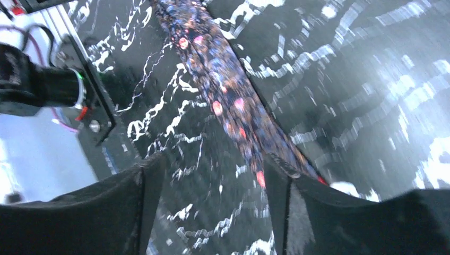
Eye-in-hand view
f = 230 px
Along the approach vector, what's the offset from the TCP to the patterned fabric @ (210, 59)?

133 mm.

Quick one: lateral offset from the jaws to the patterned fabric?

6 mm left.

